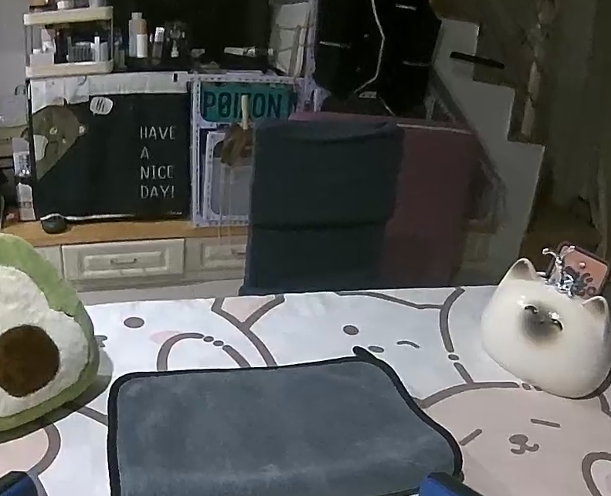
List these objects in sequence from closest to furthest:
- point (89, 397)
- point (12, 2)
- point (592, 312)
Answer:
point (89, 397), point (592, 312), point (12, 2)

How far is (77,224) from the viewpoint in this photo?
2.115 m

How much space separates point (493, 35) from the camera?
2211mm

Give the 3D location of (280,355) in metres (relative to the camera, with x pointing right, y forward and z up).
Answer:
(-0.026, 0.620, -0.116)

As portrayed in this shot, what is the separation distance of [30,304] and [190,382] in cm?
17.3

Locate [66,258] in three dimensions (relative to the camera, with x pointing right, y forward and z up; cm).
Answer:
(-89.6, 205.6, -2.1)

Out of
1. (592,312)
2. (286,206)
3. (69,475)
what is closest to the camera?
(69,475)

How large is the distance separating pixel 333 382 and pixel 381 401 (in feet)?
0.176

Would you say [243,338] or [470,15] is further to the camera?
[470,15]

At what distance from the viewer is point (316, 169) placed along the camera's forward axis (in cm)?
132.5

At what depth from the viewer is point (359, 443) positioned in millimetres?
481

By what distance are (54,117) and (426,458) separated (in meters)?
1.915

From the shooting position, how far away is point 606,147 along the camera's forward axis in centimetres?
281.4

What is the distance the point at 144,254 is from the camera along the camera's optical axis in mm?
2158

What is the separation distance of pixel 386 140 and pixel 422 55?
2.949 feet

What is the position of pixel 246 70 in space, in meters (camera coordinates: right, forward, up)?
(-0.208, 2.145, 0.688)

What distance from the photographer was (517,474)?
1.589ft

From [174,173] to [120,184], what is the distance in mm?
206

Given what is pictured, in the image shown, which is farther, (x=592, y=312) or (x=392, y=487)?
(x=592, y=312)

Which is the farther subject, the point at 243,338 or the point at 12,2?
the point at 12,2

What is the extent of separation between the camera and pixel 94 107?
1.966 meters

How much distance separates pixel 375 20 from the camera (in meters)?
1.981

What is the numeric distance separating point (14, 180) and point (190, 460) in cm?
202.5
